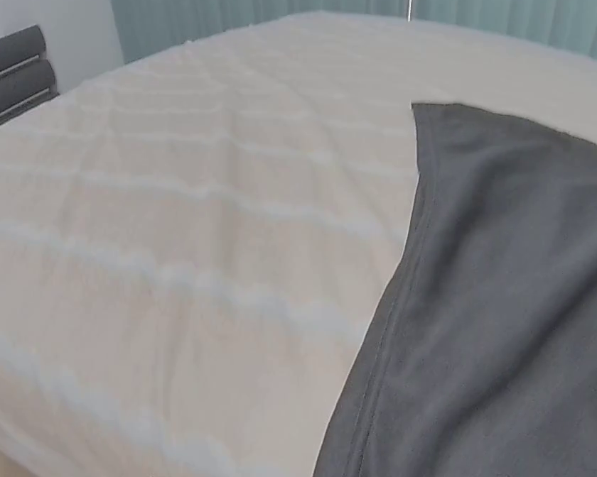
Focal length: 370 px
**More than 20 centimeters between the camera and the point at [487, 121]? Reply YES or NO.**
YES

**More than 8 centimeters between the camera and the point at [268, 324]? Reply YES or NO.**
YES

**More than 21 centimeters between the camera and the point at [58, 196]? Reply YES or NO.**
YES

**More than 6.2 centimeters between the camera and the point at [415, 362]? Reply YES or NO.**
YES

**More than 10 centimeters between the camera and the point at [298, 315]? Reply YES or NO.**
YES

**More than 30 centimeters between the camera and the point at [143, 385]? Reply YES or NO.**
NO

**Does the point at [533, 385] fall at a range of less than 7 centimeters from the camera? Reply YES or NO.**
NO

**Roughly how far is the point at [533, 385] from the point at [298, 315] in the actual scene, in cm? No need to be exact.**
approx. 11 centimeters

